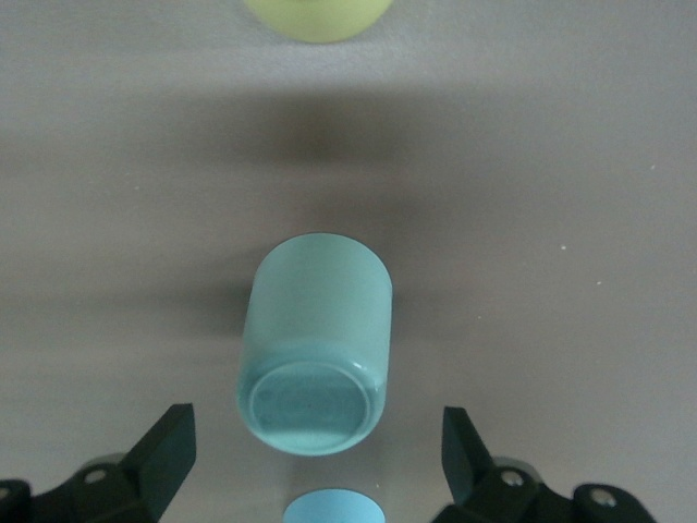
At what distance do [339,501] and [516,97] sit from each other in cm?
27.3

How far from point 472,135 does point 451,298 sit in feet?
0.282

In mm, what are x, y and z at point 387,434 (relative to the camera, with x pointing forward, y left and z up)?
(271, -23, -110)

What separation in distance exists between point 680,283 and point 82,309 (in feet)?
1.077

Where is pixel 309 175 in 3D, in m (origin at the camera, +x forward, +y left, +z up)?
(0.201, 0.020, 0.041)

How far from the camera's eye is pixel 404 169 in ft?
0.657

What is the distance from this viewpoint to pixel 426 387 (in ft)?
0.840

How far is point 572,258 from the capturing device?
0.728 feet

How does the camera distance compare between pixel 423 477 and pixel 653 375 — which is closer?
pixel 653 375

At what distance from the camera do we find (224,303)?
0.228m

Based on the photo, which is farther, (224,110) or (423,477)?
(423,477)

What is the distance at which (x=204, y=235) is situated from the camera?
0.212 m

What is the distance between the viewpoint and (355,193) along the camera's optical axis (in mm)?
205

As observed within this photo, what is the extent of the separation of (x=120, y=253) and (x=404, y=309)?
15.2 cm

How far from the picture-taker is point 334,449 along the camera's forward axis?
0.160 metres

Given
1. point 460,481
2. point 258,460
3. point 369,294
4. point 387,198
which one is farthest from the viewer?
point 258,460

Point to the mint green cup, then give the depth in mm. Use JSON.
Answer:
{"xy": [316, 360], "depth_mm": 141}

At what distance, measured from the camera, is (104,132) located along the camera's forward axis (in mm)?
190
